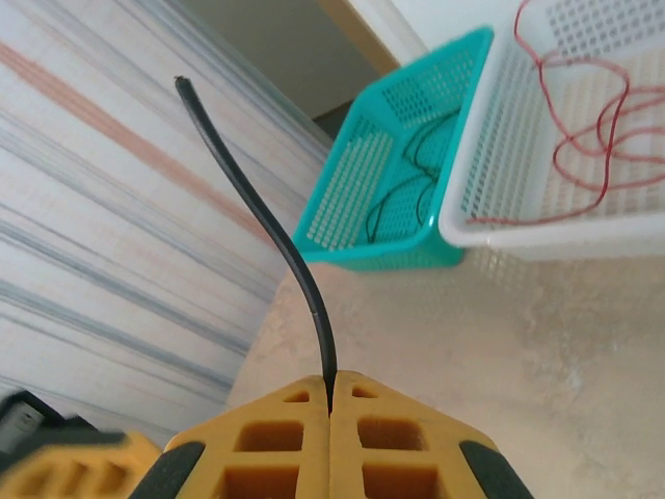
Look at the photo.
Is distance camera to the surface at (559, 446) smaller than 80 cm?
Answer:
yes
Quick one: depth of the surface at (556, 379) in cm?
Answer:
roughly 35.2 cm
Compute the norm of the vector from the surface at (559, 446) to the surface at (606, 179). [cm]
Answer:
roughly 25.1 cm
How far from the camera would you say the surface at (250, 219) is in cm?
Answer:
roughly 83.6 cm
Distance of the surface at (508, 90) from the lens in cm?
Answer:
roughly 48.3 cm
